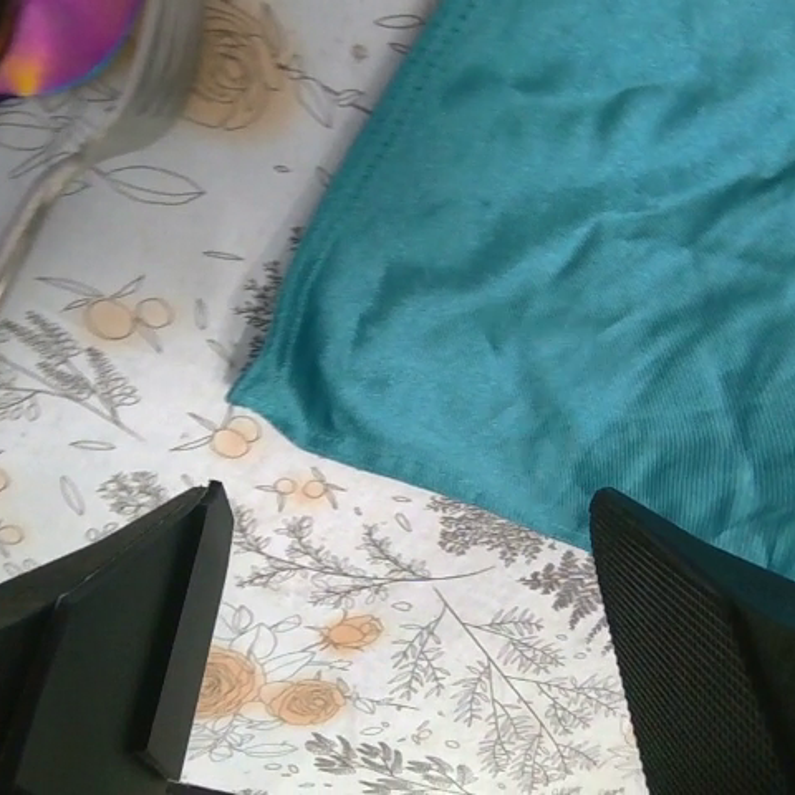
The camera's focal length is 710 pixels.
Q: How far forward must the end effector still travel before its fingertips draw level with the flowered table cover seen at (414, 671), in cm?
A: Roughly 1.6 centimeters ahead of the tips.
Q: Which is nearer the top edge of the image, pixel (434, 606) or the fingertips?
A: The fingertips are closer to the top edge than pixel (434, 606).
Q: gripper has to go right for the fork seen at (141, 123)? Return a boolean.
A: false
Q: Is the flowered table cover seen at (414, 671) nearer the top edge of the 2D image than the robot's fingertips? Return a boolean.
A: False.
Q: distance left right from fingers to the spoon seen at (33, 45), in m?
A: My estimate is 0.071 meters to the left.
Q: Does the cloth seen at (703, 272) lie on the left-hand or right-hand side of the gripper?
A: The cloth seen at (703, 272)? right.
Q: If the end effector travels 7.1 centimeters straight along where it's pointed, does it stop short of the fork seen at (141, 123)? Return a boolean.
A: false
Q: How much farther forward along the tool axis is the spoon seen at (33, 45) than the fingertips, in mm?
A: 58 millimeters in the pointing direction.
